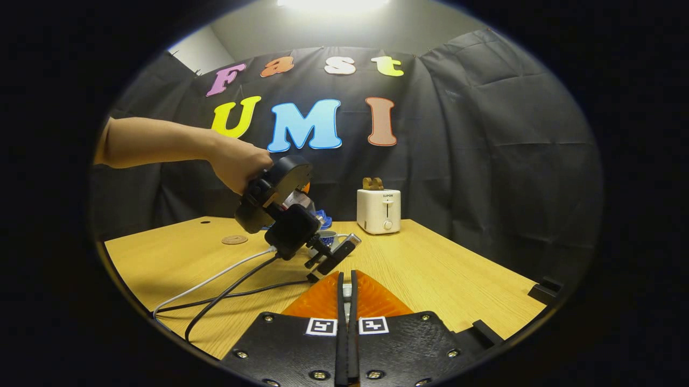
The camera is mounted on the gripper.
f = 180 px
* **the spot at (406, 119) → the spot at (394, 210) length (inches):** 23.2
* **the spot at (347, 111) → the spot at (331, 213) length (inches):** 22.6
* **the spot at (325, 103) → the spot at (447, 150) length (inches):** 25.6
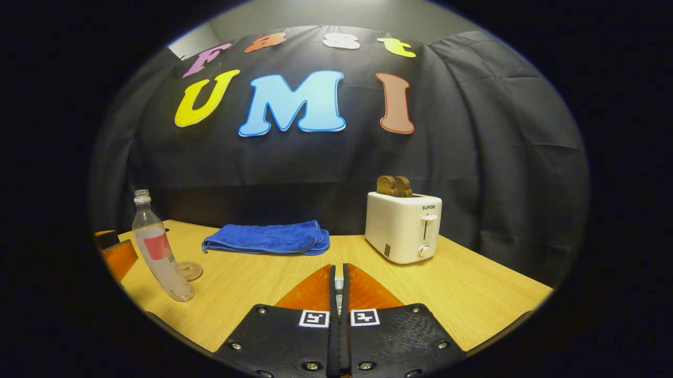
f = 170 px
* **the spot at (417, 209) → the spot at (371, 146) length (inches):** 12.2
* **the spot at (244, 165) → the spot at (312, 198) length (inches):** 10.1
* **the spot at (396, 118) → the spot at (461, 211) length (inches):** 18.2
